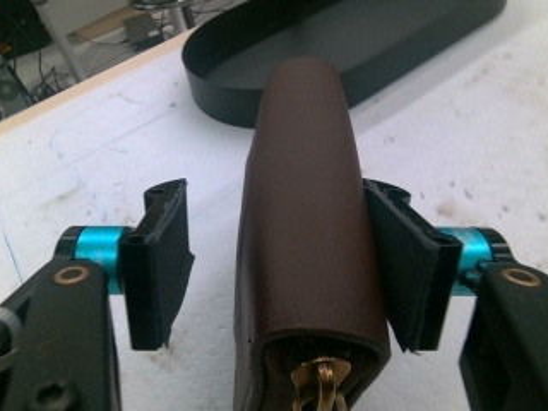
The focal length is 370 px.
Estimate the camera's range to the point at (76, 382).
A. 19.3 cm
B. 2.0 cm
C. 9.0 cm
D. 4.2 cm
D. 4.2 cm

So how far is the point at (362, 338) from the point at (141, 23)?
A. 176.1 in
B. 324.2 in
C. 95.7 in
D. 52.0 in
C. 95.7 in

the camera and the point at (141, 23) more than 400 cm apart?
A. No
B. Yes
A. No

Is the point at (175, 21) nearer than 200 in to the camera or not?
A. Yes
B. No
A. Yes

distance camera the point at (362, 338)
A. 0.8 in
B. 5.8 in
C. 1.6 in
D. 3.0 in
D. 3.0 in

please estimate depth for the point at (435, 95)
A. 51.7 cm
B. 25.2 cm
B. 25.2 cm

